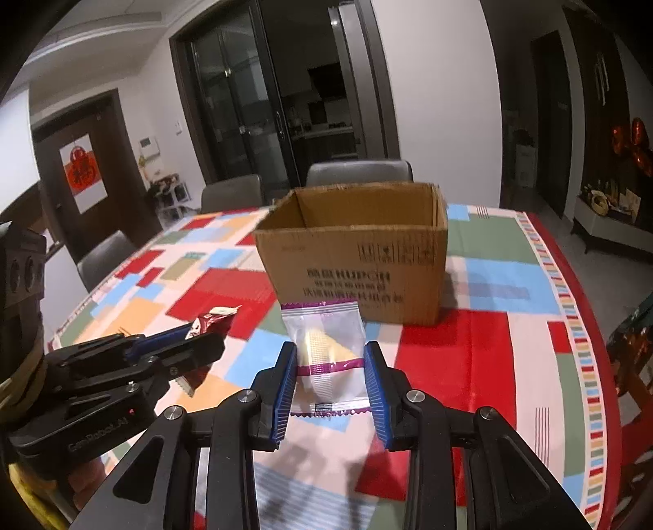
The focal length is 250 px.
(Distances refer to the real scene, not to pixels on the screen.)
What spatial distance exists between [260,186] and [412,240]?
803 millimetres

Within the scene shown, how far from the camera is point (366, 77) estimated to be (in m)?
1.110

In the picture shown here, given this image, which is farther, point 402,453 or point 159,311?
point 159,311

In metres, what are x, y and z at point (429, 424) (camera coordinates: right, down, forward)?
(0.031, 0.044, 0.064)

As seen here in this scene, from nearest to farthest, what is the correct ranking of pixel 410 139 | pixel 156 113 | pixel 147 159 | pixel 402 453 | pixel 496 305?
pixel 402 453, pixel 496 305, pixel 410 139, pixel 156 113, pixel 147 159

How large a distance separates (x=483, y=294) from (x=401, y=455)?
27.1cm

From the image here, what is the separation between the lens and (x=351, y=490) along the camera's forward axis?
0.179m

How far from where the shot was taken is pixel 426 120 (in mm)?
1068

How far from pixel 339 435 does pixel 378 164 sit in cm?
73.7

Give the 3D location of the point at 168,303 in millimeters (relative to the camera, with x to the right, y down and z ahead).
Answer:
(-372, 52, 493)

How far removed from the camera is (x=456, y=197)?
1286 mm

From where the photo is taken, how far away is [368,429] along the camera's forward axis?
23.1 cm

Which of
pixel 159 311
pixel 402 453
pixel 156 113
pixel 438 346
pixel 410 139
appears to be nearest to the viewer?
pixel 402 453

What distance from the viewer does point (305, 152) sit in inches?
133.87

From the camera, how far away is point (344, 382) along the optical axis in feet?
0.373

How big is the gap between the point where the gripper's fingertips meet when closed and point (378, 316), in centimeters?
21.6

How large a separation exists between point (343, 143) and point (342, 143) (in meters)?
0.019

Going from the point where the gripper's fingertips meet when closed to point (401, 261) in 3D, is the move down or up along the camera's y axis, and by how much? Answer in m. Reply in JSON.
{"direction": "up", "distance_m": 0.057}

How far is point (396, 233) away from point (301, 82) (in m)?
3.887

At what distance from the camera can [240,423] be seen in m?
0.064

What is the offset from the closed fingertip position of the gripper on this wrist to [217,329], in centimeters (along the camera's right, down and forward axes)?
(-7.2, -0.6, 1.5)

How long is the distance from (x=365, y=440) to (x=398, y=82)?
1461 millimetres

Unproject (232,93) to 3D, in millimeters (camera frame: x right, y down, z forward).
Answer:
(-725, -1385, 1372)

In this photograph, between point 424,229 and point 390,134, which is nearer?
point 424,229

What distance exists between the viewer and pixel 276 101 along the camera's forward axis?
52.44 inches

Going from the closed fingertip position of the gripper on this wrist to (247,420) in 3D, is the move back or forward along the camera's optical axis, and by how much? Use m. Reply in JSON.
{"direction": "back", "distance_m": 0.060}

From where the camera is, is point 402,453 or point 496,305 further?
point 496,305
